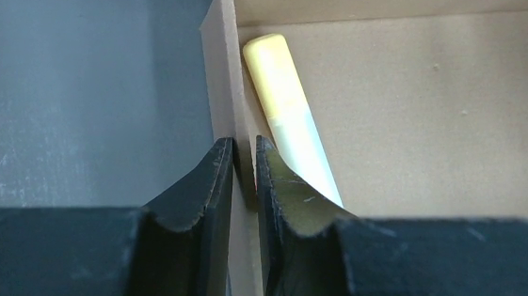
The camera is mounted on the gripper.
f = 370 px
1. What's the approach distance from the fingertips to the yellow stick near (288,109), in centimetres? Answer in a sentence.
The gripper's remaining advance to be level with the yellow stick near (288,109) is 3.8 cm.
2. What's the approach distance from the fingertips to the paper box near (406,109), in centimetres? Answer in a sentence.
The gripper's remaining advance to be level with the paper box near (406,109) is 5.8 cm.
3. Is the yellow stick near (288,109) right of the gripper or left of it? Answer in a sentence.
To line up with the yellow stick near (288,109), the gripper must shift right.
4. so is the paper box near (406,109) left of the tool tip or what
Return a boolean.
False
